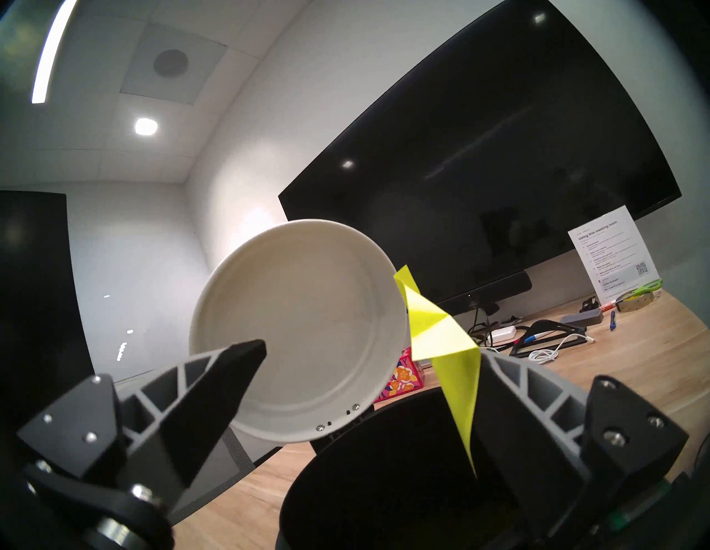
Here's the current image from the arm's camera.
Measured from the camera, the round downlight at x=145, y=125 is 1.87 m away.
From the viewpoint of this photo, the point at x=451, y=220 is 1.08 m away.
The Euclidean distance from the round downlight at x=145, y=125 to the point at x=297, y=35 measures 1.41 m.
The estimated depth of the point at x=545, y=106 from the camera is 0.81 m.
The point at x=102, y=216 appears at a camera distance of 2.05 m.
